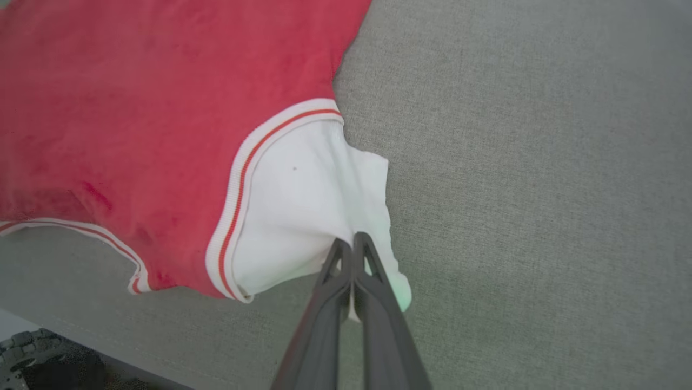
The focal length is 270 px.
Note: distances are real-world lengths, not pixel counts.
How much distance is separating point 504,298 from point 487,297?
11 mm

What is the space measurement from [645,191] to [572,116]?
76mm

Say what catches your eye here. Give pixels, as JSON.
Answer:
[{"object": "cloth", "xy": [308, 206]}]

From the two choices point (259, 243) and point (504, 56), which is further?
point (504, 56)

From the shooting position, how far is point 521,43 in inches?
8.99

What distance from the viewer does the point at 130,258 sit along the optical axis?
0.583 ft

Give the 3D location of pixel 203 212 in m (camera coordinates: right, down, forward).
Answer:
(-0.083, 0.011, 0.157)

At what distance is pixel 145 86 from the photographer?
18.9 cm

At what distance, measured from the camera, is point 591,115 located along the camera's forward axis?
209mm

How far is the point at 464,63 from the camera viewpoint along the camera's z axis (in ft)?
0.710

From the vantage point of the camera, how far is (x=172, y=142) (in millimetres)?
176

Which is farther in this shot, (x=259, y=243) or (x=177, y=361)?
(x=177, y=361)

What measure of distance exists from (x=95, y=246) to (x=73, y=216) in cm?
2.8

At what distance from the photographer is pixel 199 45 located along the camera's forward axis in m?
0.199

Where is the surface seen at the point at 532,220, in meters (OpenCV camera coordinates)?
(0.128, 0.018, 0.181)

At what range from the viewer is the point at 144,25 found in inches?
8.04

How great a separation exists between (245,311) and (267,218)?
86mm
